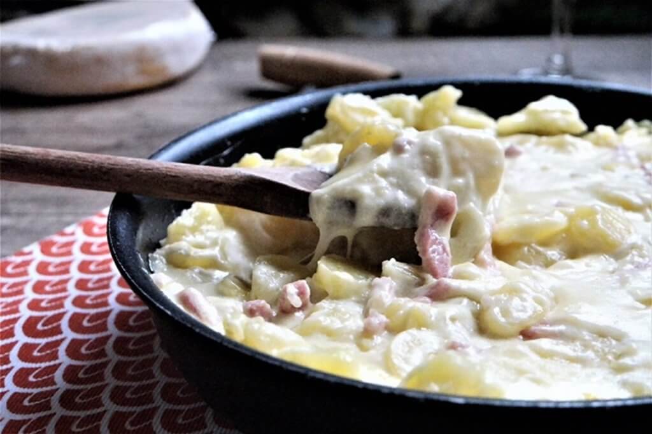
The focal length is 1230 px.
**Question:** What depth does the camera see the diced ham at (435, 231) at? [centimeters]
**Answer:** 45.3 cm

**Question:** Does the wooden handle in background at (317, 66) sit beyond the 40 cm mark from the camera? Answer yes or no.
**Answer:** yes

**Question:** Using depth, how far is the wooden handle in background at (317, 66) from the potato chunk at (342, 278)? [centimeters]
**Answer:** 40.3 cm

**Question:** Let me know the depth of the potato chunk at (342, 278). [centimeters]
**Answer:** 44.8 cm

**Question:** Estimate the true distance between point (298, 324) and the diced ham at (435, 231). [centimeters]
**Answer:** 6.3 cm

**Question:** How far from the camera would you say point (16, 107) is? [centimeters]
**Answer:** 85.3 cm

